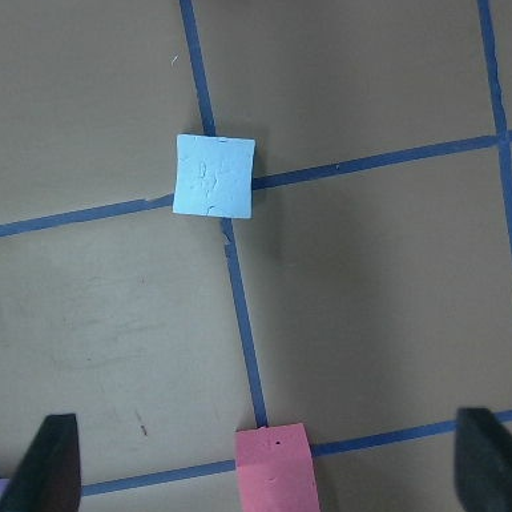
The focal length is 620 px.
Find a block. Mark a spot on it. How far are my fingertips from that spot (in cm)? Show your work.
Where the fingertips would meet: pixel (262, 424), depth: about 16.0 cm
Block: pixel (216, 164), depth: about 46.5 cm
Ahead = object depth - fingertip depth = 46.5 - 16.0 = 30.5 cm
Right of the fingertips: about -1.2 cm
Down from the fingertips: about -8.7 cm
Straight-line distance = sqrt(ahead^2 + right^2 + down^2) = sqrt(30.5^2 + (-1.2)^2 + (-8.7)^2) = 31.7 cm
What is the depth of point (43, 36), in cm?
51.3
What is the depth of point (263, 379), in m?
0.54
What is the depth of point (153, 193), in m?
0.52
